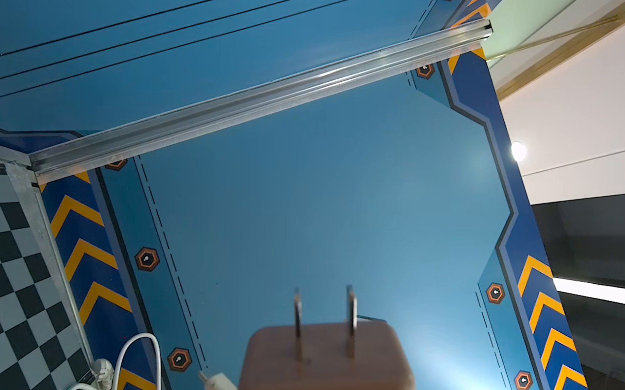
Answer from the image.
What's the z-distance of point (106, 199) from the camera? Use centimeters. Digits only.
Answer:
67.5
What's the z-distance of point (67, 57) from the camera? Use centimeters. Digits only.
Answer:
44.4
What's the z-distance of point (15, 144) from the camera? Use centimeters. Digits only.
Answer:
59.4
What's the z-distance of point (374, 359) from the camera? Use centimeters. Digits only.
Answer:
7.6
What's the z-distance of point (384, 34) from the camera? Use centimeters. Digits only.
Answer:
65.8
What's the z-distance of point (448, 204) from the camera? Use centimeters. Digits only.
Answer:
72.9
